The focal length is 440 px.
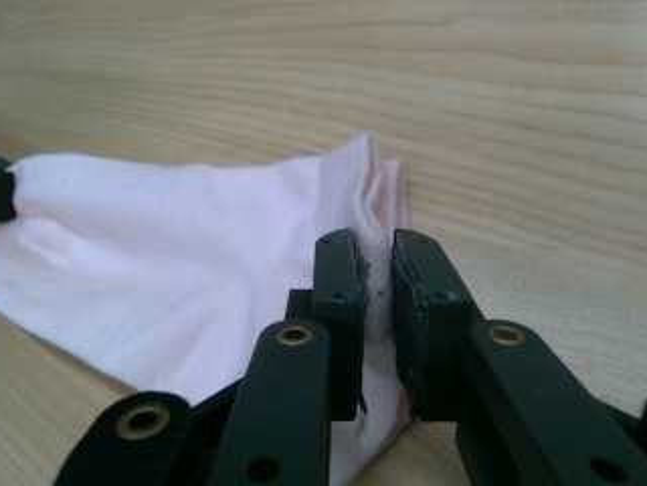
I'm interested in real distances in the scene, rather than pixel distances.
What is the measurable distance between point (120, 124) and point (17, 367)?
0.119 meters

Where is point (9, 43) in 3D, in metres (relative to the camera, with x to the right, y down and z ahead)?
(-0.236, -0.150, 0.337)

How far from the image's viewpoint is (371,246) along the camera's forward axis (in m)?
0.101

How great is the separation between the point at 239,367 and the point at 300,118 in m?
0.107

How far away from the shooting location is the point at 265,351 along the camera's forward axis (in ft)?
0.213

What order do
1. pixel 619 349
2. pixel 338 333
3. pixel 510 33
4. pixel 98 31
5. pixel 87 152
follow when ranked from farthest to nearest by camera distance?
1. pixel 98 31
2. pixel 87 152
3. pixel 510 33
4. pixel 619 349
5. pixel 338 333

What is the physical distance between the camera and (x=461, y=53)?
0.158 metres

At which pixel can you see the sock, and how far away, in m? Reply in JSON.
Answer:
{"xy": [162, 244], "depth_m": 0.143}

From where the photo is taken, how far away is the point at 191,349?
0.372 ft

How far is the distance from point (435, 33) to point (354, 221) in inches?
4.00

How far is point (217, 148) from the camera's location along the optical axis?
18.3cm

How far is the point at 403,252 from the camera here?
3.56 inches

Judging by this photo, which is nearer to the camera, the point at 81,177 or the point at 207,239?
the point at 207,239

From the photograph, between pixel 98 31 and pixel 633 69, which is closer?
pixel 633 69

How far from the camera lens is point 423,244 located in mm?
91

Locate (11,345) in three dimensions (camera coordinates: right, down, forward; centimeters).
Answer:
(-12.0, 3.9, 17.2)

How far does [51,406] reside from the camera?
0.150 metres

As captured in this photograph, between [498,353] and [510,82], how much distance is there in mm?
111
